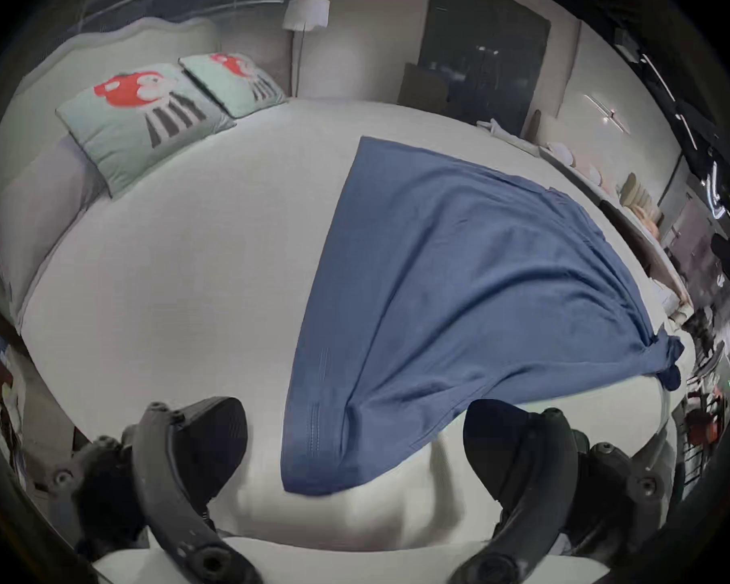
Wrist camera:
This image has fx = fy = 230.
From the camera's viewpoint, is the spot at <200, 230> closer in than the spot at <262, 408>? (Y/N)
N

depth from camera for the spot at <528, 159>
Measure in millimetres.
Approx. 680 mm

Could you work out the distance between the spot at <168, 337> and the spot at <262, 408>? Measure in millimetres.
Approx. 94 mm

Is it the spot at <365, 117> or the spot at <555, 247> that's farther from the camera?
The spot at <365, 117>

how far away is the spot at <168, 337> from the camera in this shot
Measure in millimetres.
Approx. 129 mm

Judge whether the spot at <224, 362> lies more than 50 mm away from the camera. (Y/N)
Y

